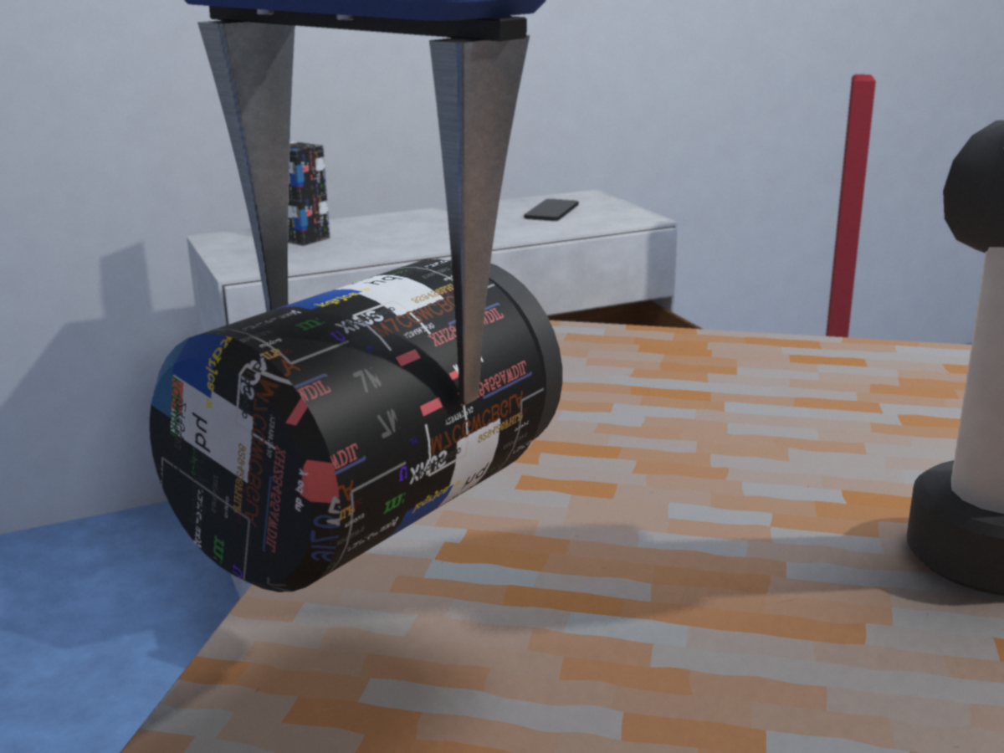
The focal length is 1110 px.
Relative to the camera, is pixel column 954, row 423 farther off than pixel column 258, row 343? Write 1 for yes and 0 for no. 1
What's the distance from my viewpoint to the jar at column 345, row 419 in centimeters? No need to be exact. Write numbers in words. thirty-three centimetres
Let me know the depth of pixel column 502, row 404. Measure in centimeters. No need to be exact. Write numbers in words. thirty-nine centimetres
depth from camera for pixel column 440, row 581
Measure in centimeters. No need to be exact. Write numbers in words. fifty-two centimetres
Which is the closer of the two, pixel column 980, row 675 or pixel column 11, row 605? pixel column 980, row 675
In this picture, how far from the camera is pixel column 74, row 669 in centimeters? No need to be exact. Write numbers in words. one hundred eighty-eight centimetres
